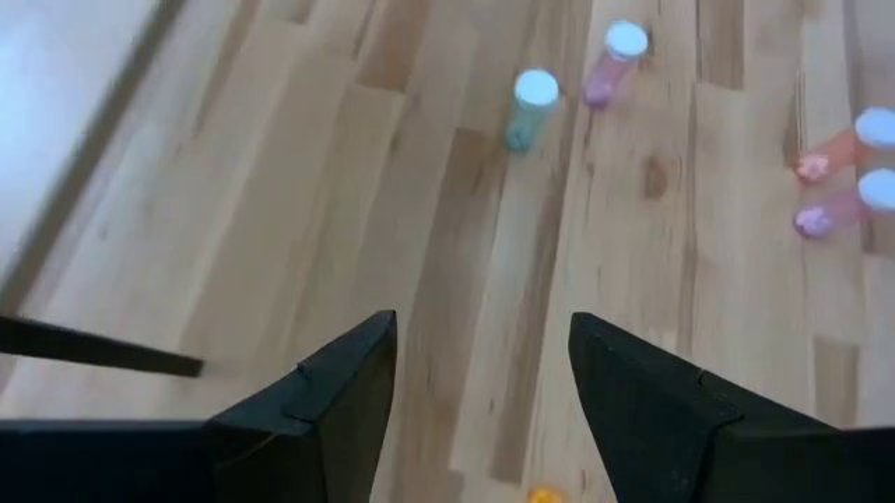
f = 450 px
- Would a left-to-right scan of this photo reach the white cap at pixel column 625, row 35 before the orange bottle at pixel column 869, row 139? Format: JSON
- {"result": "yes"}
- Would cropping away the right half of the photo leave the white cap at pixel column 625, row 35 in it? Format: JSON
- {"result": "no"}
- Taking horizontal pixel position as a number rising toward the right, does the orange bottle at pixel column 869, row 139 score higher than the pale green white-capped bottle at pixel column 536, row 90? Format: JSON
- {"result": "yes"}
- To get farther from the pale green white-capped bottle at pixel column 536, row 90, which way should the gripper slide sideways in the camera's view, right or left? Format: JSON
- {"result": "left"}
